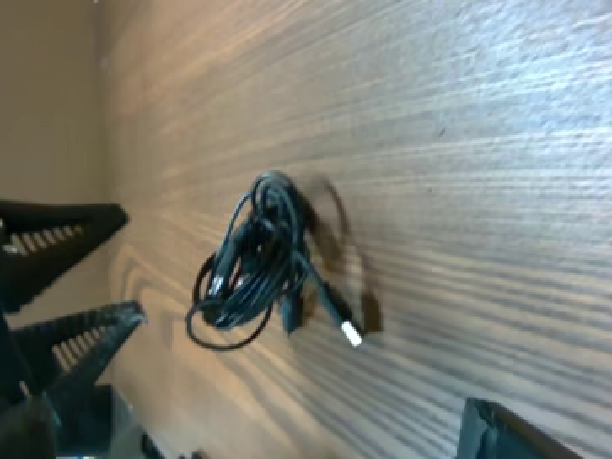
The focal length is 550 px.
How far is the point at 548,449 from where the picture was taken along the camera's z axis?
7.7cm

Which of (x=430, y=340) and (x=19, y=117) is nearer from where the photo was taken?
(x=430, y=340)

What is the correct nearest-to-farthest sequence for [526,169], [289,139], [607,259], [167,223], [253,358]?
[607,259] → [526,169] → [289,139] → [253,358] → [167,223]

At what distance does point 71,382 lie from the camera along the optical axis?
0.29 meters

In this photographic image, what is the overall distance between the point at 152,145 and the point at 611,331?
20.14 inches

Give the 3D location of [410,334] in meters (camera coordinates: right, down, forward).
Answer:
(0.047, 0.048, 0.253)

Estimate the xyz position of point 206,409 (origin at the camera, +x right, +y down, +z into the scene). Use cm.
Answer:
(-9.1, 16.4, 49.4)

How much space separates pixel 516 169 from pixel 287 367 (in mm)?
210

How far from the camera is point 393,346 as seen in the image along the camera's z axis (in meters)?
0.26

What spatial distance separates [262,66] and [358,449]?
0.792 feet

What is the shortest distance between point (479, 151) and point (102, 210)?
0.18 metres

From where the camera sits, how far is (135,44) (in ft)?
2.06

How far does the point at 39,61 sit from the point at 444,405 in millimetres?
783

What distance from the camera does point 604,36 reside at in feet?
0.56

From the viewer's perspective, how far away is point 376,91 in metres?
0.26

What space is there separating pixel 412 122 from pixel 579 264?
0.308 feet

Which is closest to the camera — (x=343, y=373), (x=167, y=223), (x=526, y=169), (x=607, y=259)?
(x=607, y=259)

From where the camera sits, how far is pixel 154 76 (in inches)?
22.58

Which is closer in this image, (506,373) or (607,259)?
(607,259)

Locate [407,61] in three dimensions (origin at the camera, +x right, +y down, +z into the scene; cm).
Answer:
(4.4, -7.4, 24.3)

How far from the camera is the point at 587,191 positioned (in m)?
0.18

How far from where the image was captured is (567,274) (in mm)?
186

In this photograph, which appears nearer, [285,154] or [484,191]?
[484,191]
